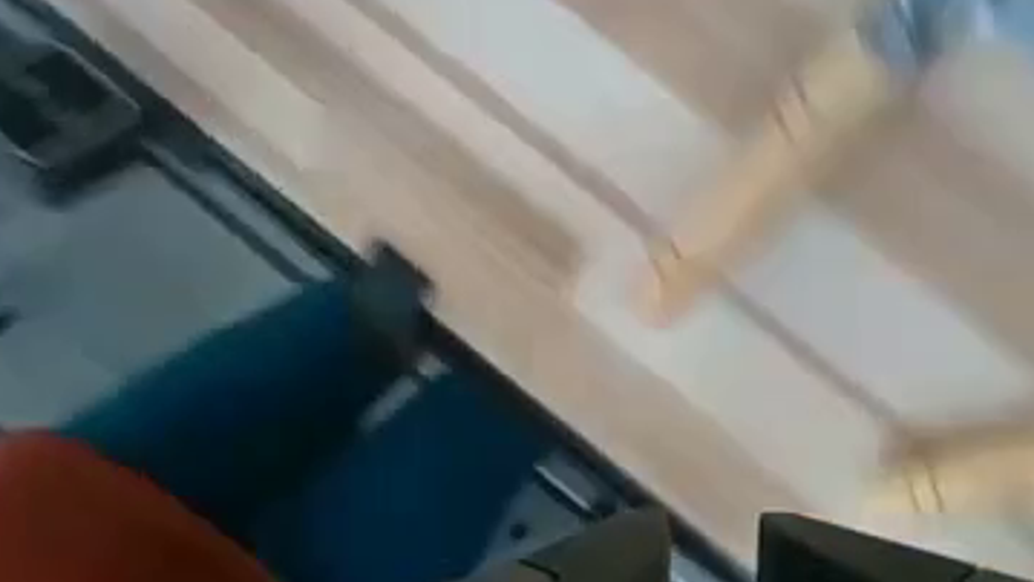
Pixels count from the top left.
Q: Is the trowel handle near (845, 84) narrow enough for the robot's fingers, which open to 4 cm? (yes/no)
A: yes
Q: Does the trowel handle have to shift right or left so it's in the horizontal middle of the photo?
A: left
